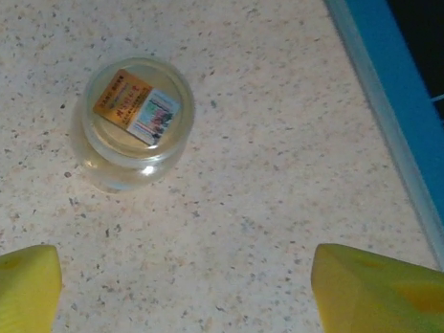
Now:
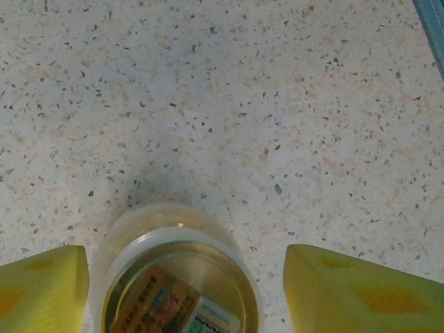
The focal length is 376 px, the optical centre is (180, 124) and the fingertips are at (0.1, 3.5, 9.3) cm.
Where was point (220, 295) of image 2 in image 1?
[165, 88]
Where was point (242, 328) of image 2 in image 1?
[181, 109]
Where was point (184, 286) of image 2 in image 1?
[141, 82]
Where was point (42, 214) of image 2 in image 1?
[21, 122]
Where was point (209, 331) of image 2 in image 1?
[159, 109]
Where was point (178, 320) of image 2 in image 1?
[138, 101]
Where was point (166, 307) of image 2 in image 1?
[130, 93]
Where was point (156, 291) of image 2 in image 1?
[123, 84]
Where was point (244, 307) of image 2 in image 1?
[182, 97]
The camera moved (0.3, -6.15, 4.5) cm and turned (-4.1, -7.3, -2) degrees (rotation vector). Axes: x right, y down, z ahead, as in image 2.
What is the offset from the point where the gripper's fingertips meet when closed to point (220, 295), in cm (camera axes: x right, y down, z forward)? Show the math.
Match in image 1: (165, 88)
Lens distortion: small
With the camera's turn undone = (165, 88) rotated by (4.1, 7.3, 2) degrees = (215, 61)
Parallax in y = 61 - 295 = -234 px
Pixels from centre = 61 - 124 = -63 px
Depth = (focal length * move down - pixels from centre * move ahead) / parallax = (376 * (-6.15) - (-63) * 4.5) / (-234) = (-2312.4 - (-283.5)) / (-234) = -2028.9 / (-234) = 8.7 cm
Right of the camera = (x - centre x) * depth / focal length = (220 - 180) * 8.7 / 376 = 0.9 cm
Down from the camera = (y - centre y) * depth / focal length = (295 - 124) * 8.7 / 376 = 4.0 cm
From the fingertips = (right, down, depth) - fingertips = (0.9, 4.0, 8.7) - (0.1, 3.5, 9.3) = (0.8, 0.5, -0.6) cm
Is that point where the fingertips would close? yes
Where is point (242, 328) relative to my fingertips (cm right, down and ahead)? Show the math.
Match in image 1: (181, 109)
Lens distortion: small
With the camera's turn undone = (181, 109) rotated by (4.1, 7.3, 2) degrees = (230, 83)
Parallax in y = 83 - 328 = -245 px
Pixels from centre = 83 - 124 = -41 px
Depth = (focal length * move down - pixels from centre * move ahead) / parallax = (376 * (-6.15) - (-41) * 4.5) / (-245) = (-2312.4 - (-184.5)) / (-245) = -2127.9 / (-245) = 8.7 cm
Right of the camera = (x - centre x) * depth / focal length = (242 - 180) * 8.7 / 376 = 1.4 cm
Down from the camera = (y - centre y) * depth / focal length = (328 - 124) * 8.7 / 376 = 4.7 cm
From the fingertips = (right, down, depth) - fingertips = (1.4, 4.7, 8.7) - (0.1, 3.5, 9.3) = (1.3, 1.2, -0.6) cm
Is that point where the fingertips would close? yes
